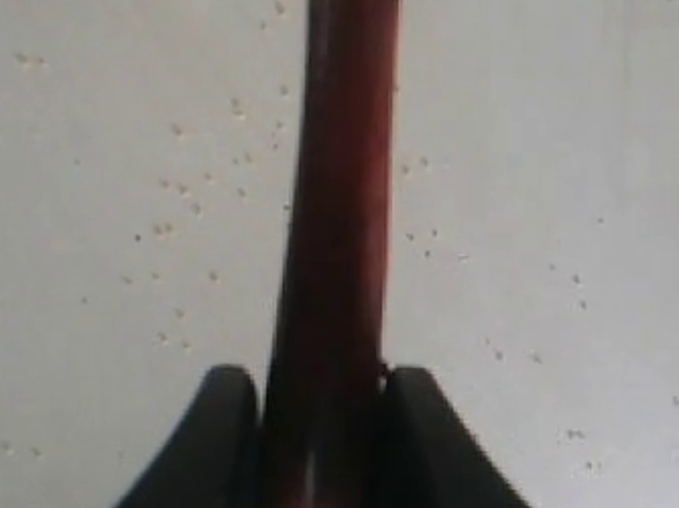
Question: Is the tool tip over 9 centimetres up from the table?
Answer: yes

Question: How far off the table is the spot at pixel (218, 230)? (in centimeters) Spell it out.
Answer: zero centimetres

